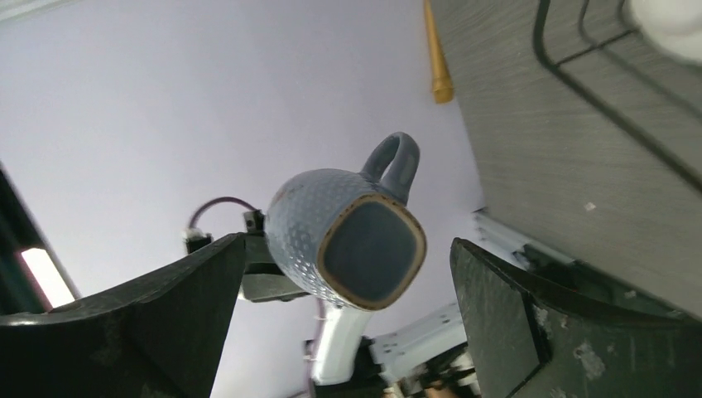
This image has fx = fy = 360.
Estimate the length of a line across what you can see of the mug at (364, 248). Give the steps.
Physical span ≈ 6.7 cm
Edge pixels: (331, 169), (389, 305)
Span in pixels = √((389 - 331)² + (305 - 169)²) = 148 px
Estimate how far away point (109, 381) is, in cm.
6.7
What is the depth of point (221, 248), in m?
0.12
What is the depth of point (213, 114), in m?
0.76
